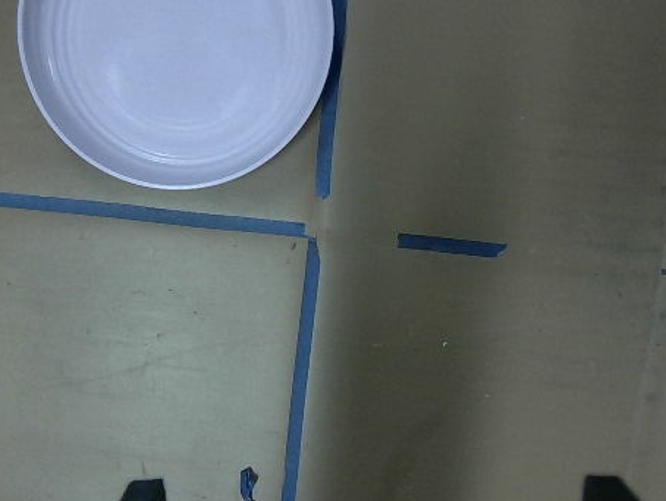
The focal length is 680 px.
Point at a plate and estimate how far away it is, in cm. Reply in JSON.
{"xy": [176, 21], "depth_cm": 44.7}
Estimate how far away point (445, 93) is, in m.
0.456
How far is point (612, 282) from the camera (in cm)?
46.8
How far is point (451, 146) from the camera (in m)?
0.460
